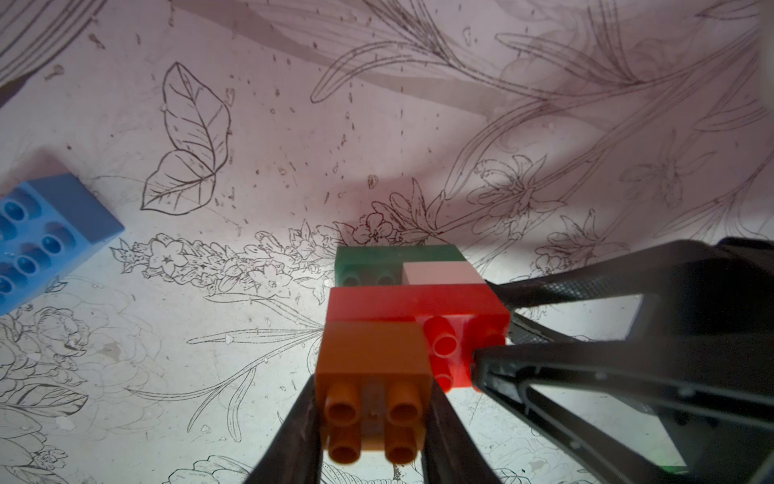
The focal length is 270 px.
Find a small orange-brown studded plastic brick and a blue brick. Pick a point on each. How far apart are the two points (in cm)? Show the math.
Small orange-brown studded plastic brick: pixel (375, 374), depth ≈ 7.2 cm
Blue brick: pixel (57, 226), depth ≈ 11.3 cm
Difference across the image ≈ 13.8 cm
Depth difference = 11.3 − 7.2 = 4.1 cm
Total distance = √(difference across the image² + depth difference²) = √(13.8² + 4.1²) = 14.4 cm
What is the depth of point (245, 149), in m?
0.12
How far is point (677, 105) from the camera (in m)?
0.13
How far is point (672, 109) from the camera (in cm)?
12.8
